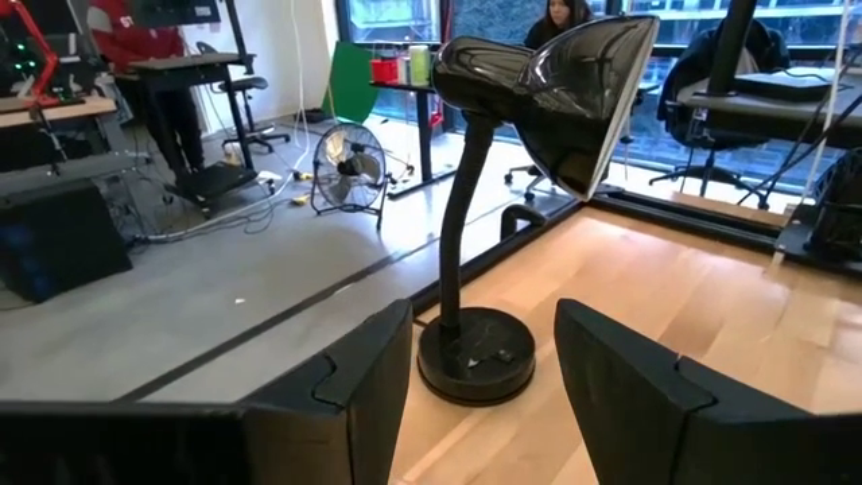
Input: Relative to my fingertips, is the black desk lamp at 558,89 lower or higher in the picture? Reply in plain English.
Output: In the picture, the black desk lamp at 558,89 appears higher than the fingertips.
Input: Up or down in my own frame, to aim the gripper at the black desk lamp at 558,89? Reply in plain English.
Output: It's up.
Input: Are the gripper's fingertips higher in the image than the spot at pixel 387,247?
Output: No.
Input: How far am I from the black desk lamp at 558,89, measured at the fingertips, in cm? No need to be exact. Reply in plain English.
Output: approx 24 cm
